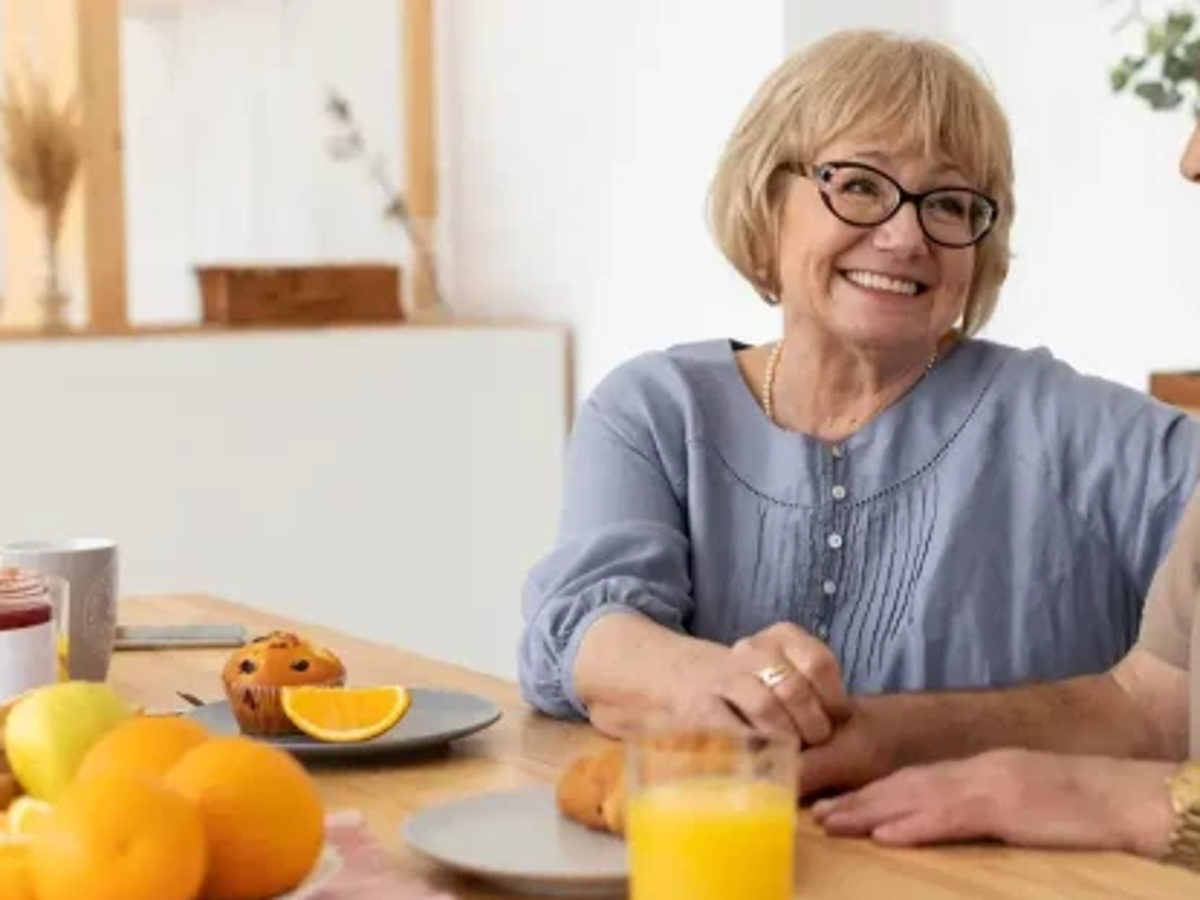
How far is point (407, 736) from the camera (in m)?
1.79
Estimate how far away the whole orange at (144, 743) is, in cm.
126.7
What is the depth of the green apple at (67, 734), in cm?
141.5
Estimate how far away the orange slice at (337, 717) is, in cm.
175.9
